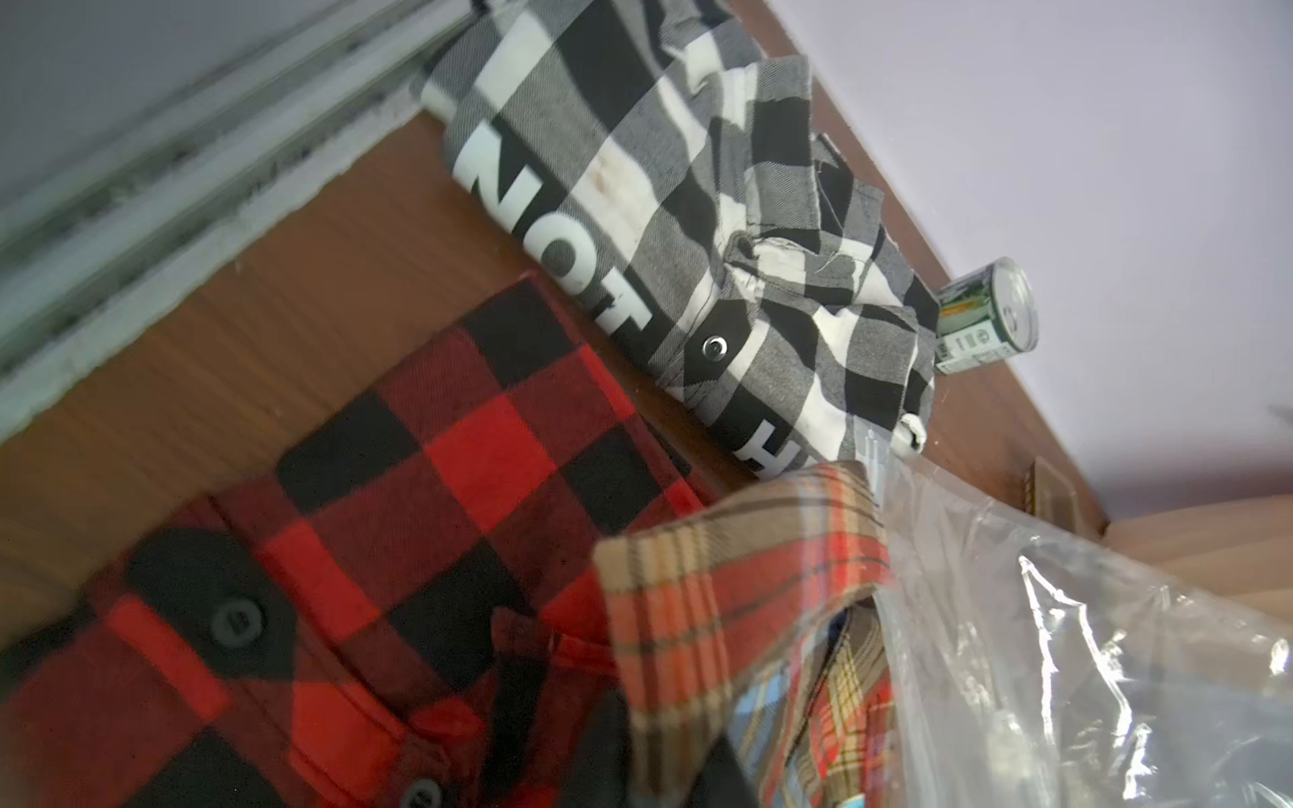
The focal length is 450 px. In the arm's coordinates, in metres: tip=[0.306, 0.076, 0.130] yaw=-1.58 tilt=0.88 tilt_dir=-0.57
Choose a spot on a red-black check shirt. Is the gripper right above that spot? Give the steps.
Red-black check shirt: at (343, 641)
Going straight down, the gripper lands at: (519, 614)
Offset right in the picture ≈ -0.054 m
Offset up in the picture ≈ -0.002 m
Picture right, in the arm's axes = (cos(yaw), sin(yaw)) = (cos(-1.58), sin(-1.58)) = (-0.009, -1.000)
Picture up, in the arm's axes = (-sin(yaw), cos(yaw)) = (1.000, -0.009)
Move = offset right × picture right + offset up × picture up = -0.054 × (-0.009, -1.000) + (-0.002) × (1.000, -0.009) = (-0.002, 0.054) m
New position = tip + move = (0.306, 0.076) + (-0.002, 0.054) = (0.304, 0.130) m
Length of the move = √((-0.002)² + 0.054²) = 0.054 m
Lined up (within 0.02 m)? 0.054 ≥ 0.02, so no
